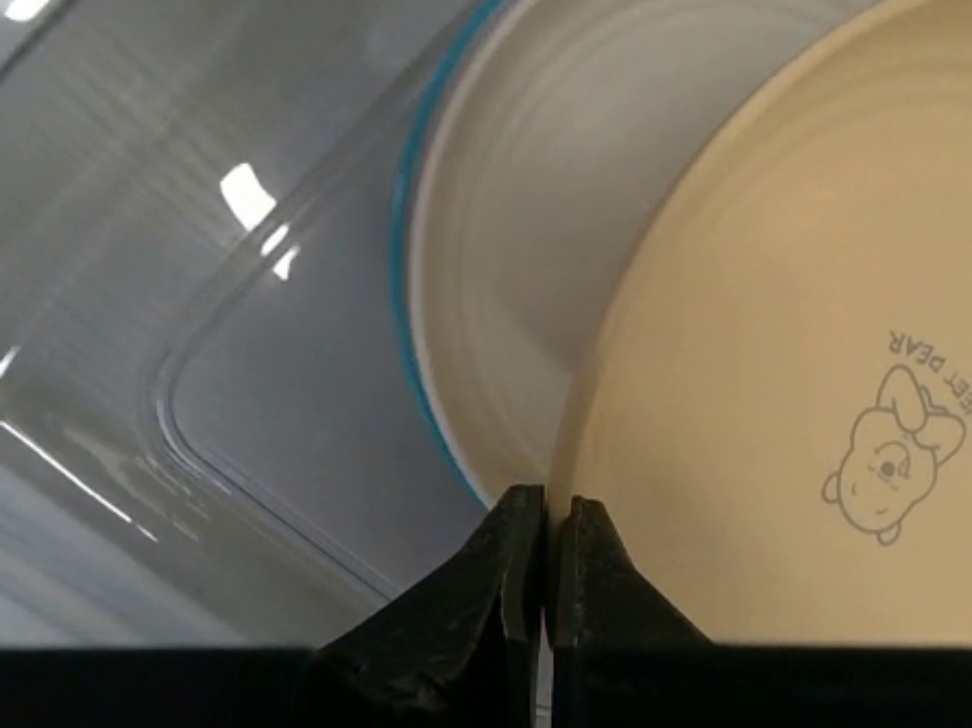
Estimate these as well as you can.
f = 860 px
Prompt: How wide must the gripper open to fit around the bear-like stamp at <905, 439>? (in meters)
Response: 0.033 meters

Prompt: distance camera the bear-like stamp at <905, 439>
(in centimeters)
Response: 18.9 centimeters

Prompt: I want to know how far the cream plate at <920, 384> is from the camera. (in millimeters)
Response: 187 millimeters

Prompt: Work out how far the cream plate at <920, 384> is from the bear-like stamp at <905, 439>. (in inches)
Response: 0.5 inches

